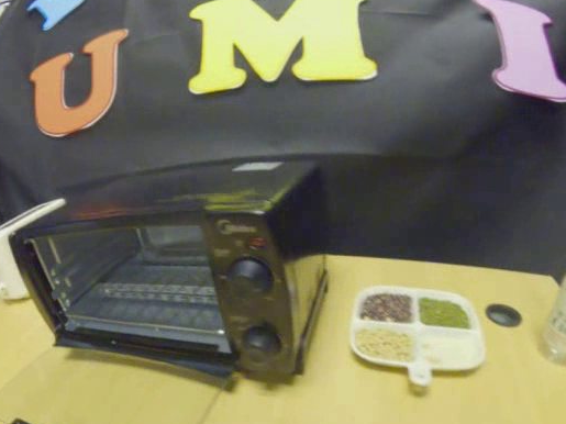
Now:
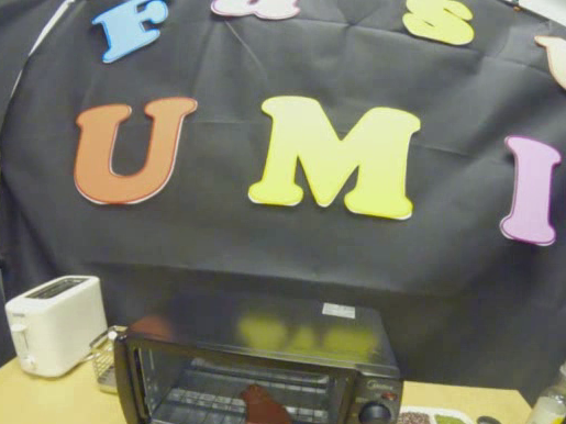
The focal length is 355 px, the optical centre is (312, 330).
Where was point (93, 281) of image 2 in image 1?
[60, 202]
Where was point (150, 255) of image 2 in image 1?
[111, 168]
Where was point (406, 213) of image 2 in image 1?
[369, 73]
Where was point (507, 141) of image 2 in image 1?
[478, 0]
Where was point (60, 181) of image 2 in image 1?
[26, 129]
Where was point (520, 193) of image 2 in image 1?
[509, 47]
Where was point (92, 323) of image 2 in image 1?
hidden
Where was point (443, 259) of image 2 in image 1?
[428, 117]
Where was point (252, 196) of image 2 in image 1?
[193, 88]
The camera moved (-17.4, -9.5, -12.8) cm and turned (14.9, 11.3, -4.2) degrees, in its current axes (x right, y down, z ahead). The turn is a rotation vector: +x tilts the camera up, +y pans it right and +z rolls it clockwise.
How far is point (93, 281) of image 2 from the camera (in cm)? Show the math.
In image 1: (60, 202)
Lens distortion: too large to triangulate
Depth by eye ≈ 65.5 cm
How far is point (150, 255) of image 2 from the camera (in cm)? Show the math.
In image 1: (111, 168)
Lens distortion: too large to triangulate
Depth by eye ≈ 74.2 cm
